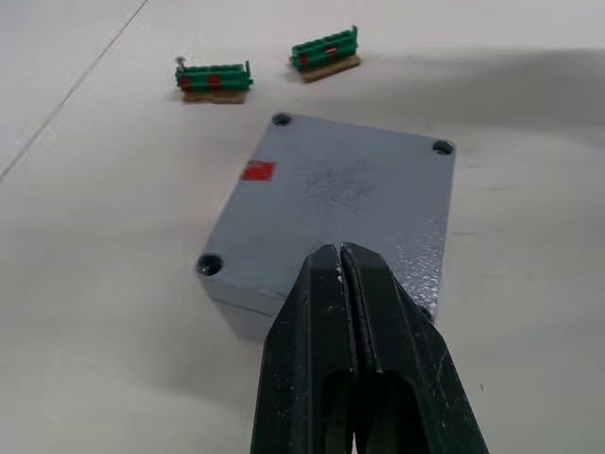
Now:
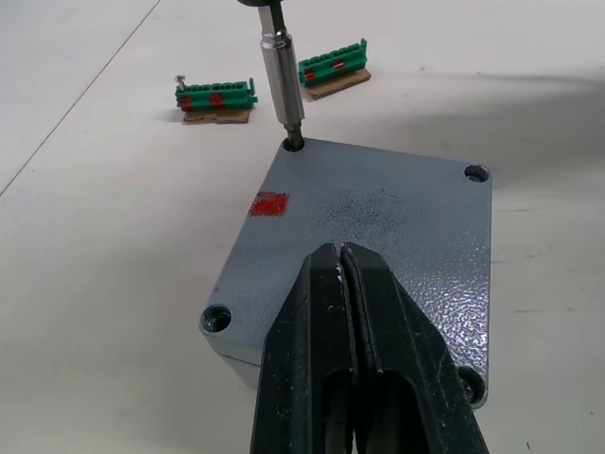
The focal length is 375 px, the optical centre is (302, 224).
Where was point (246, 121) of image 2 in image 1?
[241, 102]
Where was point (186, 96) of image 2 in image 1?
[186, 76]
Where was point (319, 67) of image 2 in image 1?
[312, 52]
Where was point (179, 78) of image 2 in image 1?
[179, 60]
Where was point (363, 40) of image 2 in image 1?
[354, 27]
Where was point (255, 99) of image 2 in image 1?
[251, 82]
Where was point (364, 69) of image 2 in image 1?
[354, 55]
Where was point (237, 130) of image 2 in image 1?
[233, 110]
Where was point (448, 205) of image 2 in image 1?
[415, 173]
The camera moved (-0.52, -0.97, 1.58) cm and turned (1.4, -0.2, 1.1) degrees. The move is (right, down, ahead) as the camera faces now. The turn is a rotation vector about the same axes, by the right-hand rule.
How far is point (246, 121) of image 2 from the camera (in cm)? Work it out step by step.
Match in image 1: (241, 102)
Lens distortion: small
Without the rotation = (241, 102) rotated by (-1.4, 0.2, -1.1) degrees = (241, 113)
Parallax in y = 113 - 121 = -8 px, too small to triangulate
Depth: about 21.6 cm
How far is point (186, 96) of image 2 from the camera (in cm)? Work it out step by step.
Match in image 1: (186, 76)
Lens distortion: small
Without the rotation = (186, 76) rotated by (-1.4, 0.2, -1.1) degrees = (186, 89)
Parallax in y = 89 - 96 = -7 px, too small to triangulate
Depth: about 21.2 cm
